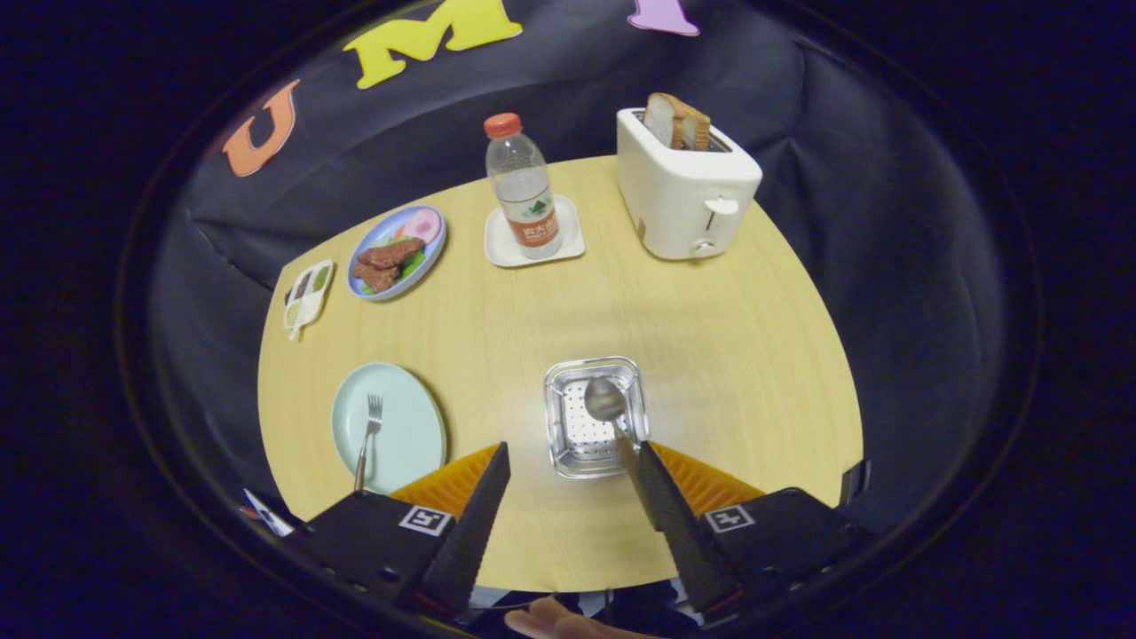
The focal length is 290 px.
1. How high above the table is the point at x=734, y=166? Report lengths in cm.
17.8 cm
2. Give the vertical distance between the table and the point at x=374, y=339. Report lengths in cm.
0.0 cm
